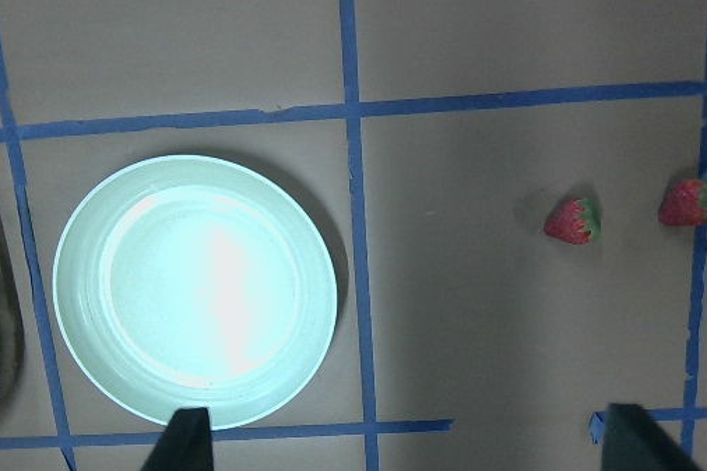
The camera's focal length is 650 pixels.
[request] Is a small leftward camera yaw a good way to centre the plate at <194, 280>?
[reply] yes
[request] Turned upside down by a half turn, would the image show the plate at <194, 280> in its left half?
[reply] no
